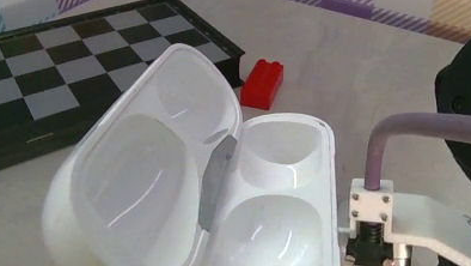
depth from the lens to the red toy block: Approx. 49.4 cm.
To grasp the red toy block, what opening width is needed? Approx. 3.4 cm.
